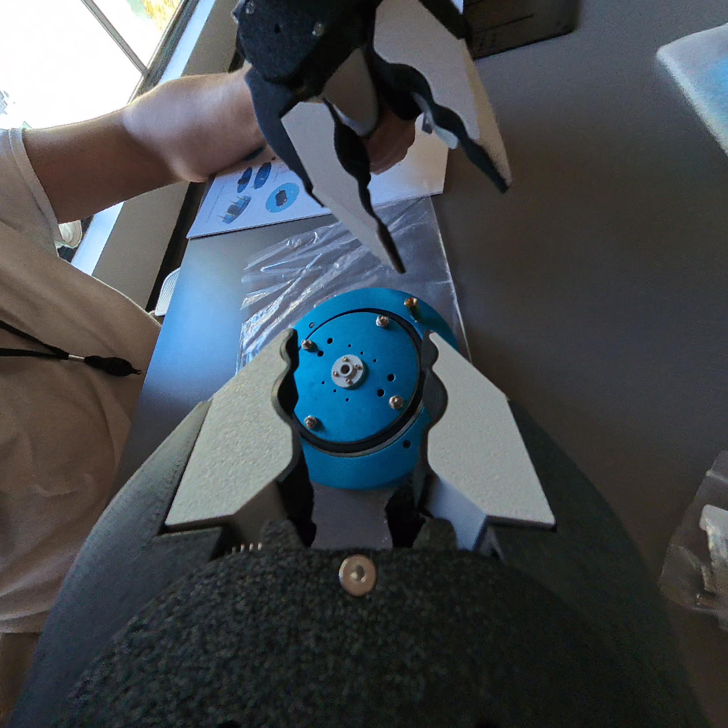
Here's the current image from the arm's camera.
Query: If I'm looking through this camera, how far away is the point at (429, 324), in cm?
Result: 17.2 cm.
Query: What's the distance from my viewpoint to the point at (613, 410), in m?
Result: 0.147 m.
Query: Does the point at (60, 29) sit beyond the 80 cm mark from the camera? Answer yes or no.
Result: Yes.
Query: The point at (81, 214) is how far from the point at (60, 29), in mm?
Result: 2428 mm.
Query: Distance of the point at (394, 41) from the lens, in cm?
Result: 14.1 cm.
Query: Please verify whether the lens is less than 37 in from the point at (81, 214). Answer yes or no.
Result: Yes.
